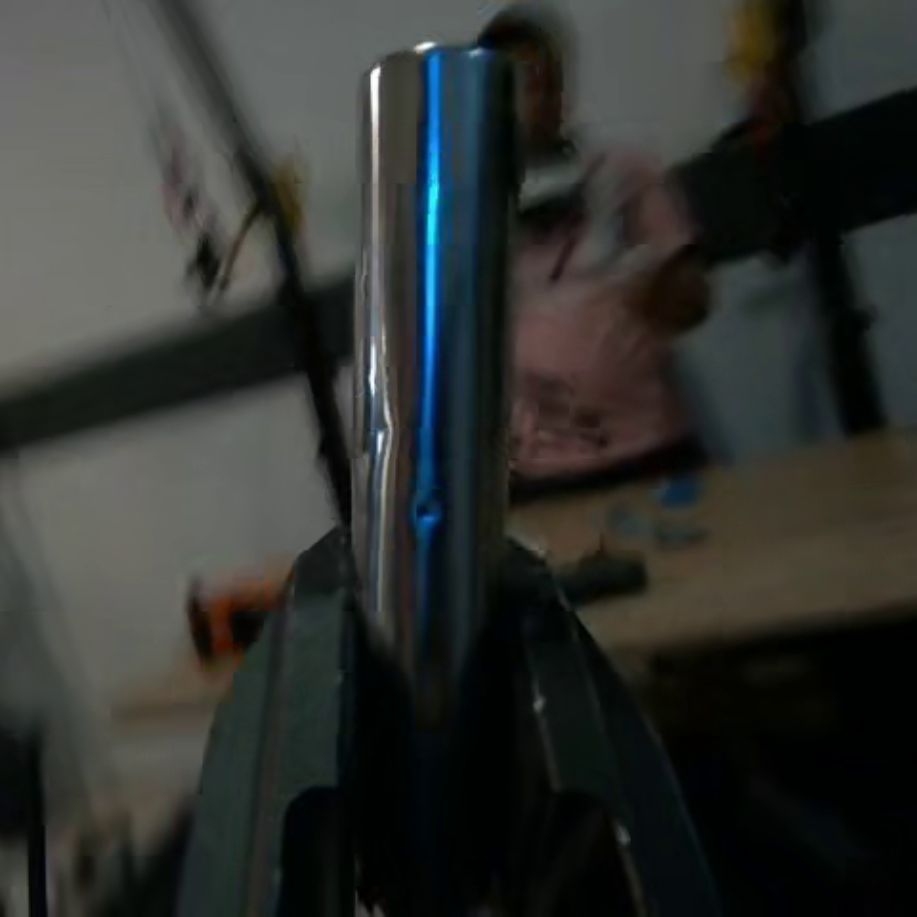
- quick one: does the polished metal tube move right or left to get to the pink shirt seen at 587,333?
- Right.
- Relative to where the pink shirt seen at 587,333 is in the frame, is the polished metal tube up or down?
- Down.
- Can you tell me if the polished metal tube is narrow enough for a gripper that opens to 0.028 metres? Write 1 for yes and 0 for no.
- 1
- is the polished metal tube closer to the camera than the pink shirt seen at 587,333 or farther? one word please
- Closer.
